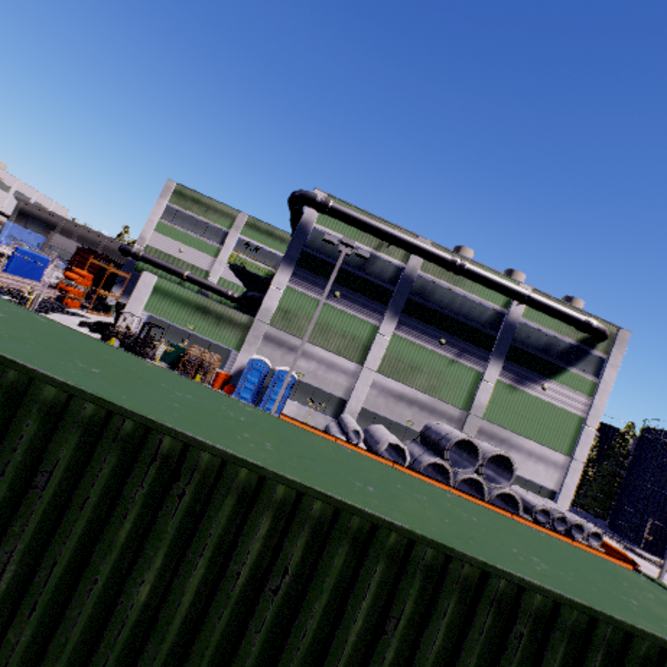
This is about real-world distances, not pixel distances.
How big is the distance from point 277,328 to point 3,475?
93.7 ft

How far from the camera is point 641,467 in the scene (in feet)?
166

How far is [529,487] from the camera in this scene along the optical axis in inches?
1272

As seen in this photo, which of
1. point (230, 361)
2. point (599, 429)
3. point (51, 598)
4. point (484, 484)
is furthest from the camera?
point (599, 429)

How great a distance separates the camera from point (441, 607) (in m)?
2.86

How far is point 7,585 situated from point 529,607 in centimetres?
308

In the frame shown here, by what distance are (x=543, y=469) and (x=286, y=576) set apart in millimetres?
33991

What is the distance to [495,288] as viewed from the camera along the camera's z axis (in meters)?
31.0

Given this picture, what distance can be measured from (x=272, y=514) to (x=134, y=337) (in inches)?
1168

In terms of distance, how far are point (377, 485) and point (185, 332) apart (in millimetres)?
29365

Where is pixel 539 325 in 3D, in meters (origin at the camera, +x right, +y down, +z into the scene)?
(14.71, -0.61, 32.73)

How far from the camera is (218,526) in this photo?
282 centimetres

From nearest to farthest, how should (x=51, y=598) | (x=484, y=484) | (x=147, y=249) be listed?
(x=51, y=598), (x=484, y=484), (x=147, y=249)

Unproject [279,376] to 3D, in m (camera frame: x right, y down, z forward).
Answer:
(-3.39, 2.63, 29.29)

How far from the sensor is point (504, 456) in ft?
86.6

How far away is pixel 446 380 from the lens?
32.1 meters

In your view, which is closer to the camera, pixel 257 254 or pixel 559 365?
pixel 559 365

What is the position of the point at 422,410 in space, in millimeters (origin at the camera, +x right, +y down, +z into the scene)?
(6128, 5262, 31919)

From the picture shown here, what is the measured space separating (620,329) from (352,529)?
36414 millimetres

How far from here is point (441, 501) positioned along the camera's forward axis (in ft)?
13.9

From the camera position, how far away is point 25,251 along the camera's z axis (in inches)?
1240

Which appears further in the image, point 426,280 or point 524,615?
point 426,280

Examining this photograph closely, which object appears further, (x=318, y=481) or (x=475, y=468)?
(x=475, y=468)
